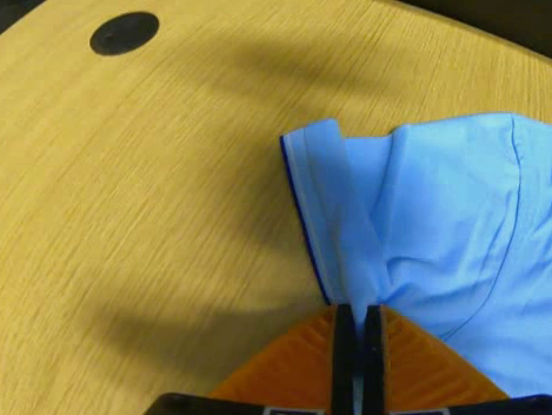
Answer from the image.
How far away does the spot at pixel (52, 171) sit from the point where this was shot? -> about 8 in
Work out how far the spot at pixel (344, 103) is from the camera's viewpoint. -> about 9 in
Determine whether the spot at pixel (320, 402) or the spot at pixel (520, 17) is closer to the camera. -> the spot at pixel (320, 402)
